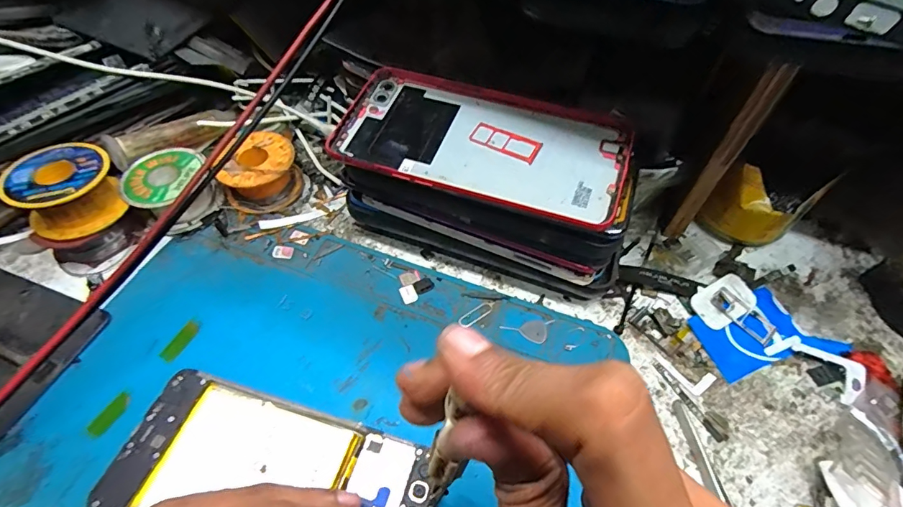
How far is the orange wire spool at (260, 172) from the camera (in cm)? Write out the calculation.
Edges: (215, 177), (303, 177)
True size ~ 6.2 cm
Size in pixels = 303 - 215 = 88 px
Focal length ~ 450 px
Distance = focal length * true size / size in pixels = 450 * 6.2 / 88 = 31.7 cm
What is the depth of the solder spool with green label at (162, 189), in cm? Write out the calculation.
Edges: (123, 199), (205, 157)
True size ~ 6.3 cm
Size in pixels = sqrt((205 - 123)**2 + (199 - 157)**2) = 92 px
Distance = focal length * true size / size in pixels = 450 * 6.3 / 92 = 30.8 cm
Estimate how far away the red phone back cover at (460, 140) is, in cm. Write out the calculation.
Edges: (332, 132), (627, 207)
True size ~ 16.6 cm
Size in pixels = sqrt((627 - 332)**2 + (207 - 132)**2) = 304 px
Distance = focal length * true size / size in pixels = 450 * 16.6 / 304 = 24.6 cm
